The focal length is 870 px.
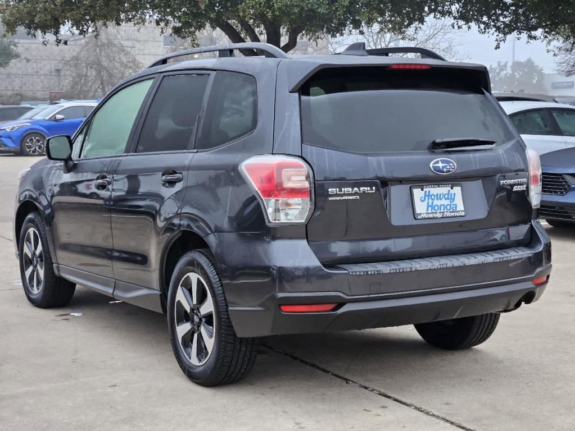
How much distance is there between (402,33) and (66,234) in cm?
2238

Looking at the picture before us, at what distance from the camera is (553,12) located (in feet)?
64.3

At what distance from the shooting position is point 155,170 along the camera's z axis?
480 centimetres

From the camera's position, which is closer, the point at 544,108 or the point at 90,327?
the point at 90,327

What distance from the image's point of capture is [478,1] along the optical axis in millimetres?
23094

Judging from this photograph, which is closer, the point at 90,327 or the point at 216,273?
the point at 216,273

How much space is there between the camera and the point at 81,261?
5.75m

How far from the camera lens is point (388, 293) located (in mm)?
3967

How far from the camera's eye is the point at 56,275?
6.21 meters

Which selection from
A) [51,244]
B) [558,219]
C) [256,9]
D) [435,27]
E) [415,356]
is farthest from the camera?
[435,27]

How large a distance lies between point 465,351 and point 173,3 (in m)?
19.0

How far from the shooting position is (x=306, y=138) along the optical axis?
402cm

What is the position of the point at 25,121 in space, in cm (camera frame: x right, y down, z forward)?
(-793, -284, 2617)

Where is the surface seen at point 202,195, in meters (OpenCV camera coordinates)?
(-0.42, -0.10, 4.32)

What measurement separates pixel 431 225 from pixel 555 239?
6319mm

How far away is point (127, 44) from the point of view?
7694 cm

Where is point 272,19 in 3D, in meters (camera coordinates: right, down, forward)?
(-0.40, -5.36, 23.64)

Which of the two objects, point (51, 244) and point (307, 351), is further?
point (51, 244)

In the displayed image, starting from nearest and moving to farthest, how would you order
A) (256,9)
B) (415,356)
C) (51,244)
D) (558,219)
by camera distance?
(415,356) < (51,244) < (558,219) < (256,9)

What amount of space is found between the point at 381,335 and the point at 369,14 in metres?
19.1

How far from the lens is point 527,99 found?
12266mm

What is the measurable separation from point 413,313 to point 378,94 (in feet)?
3.56

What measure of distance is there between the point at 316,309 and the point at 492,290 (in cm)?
94
